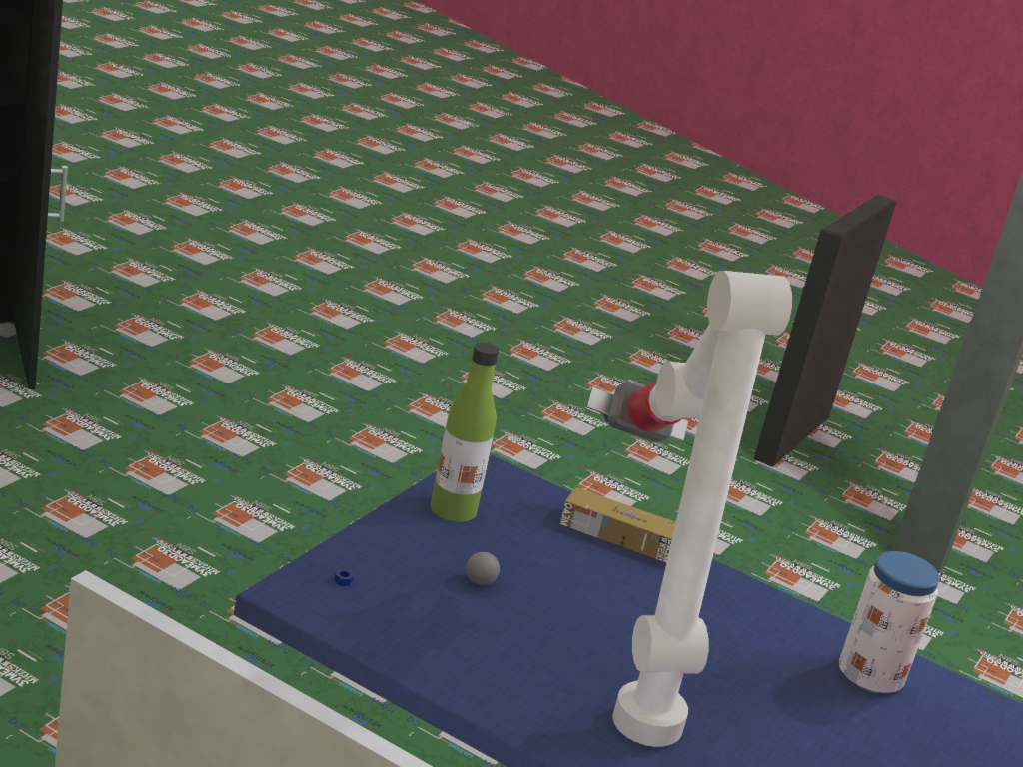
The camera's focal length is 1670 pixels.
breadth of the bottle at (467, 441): 0.06 metres
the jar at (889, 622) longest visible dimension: 0.16 metres
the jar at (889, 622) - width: 0.08 metres
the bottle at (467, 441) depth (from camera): 2.04 metres
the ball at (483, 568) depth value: 1.95 metres
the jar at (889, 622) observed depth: 1.88 metres
